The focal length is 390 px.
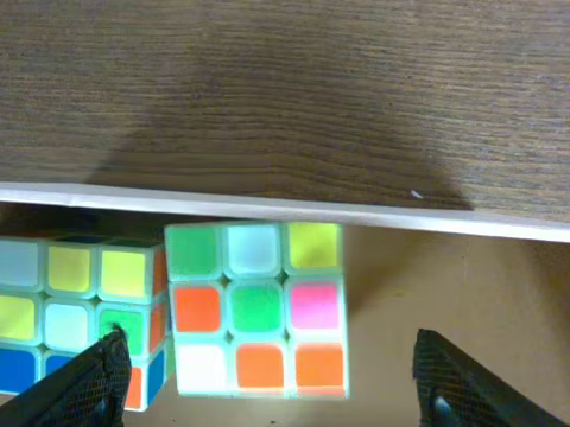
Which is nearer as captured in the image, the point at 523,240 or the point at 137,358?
the point at 137,358

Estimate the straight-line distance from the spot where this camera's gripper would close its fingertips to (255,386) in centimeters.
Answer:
3.6

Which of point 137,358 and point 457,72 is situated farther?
point 457,72

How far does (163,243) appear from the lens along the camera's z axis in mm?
131

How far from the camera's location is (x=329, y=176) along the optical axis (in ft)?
0.58

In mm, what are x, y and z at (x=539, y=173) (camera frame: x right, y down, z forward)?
(112, -18, 175)

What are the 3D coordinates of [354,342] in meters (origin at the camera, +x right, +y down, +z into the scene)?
(0.032, 0.060, 0.182)

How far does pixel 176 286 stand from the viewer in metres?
0.12

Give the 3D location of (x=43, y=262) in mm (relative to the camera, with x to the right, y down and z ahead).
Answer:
(-81, 16, 123)

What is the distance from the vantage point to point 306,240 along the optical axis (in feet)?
0.40

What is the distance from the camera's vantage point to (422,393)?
9.2 cm

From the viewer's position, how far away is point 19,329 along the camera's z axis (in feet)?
0.41

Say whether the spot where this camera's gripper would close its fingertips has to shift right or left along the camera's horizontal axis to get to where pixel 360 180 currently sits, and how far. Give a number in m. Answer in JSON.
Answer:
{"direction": "right", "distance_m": 0.040}

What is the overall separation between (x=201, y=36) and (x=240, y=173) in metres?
0.07

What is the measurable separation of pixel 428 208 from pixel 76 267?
145mm

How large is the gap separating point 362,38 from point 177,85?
0.285 feet

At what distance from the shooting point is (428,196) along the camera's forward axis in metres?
0.18

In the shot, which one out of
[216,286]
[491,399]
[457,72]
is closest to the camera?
[491,399]

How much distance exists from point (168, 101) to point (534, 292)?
189 mm

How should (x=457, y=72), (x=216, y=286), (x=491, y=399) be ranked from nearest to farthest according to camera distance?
(x=491, y=399), (x=216, y=286), (x=457, y=72)

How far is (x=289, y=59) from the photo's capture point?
17.5 centimetres

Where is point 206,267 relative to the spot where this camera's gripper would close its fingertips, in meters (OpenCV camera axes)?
(-0.019, -0.017, 0.027)

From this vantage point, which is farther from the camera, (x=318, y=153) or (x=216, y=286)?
(x=318, y=153)

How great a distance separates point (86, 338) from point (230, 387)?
0.168 ft

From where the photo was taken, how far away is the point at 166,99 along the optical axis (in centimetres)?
17.7

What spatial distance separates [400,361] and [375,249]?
54 mm

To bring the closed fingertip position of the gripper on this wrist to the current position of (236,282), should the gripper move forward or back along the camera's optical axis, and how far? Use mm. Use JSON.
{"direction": "forward", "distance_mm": 27}
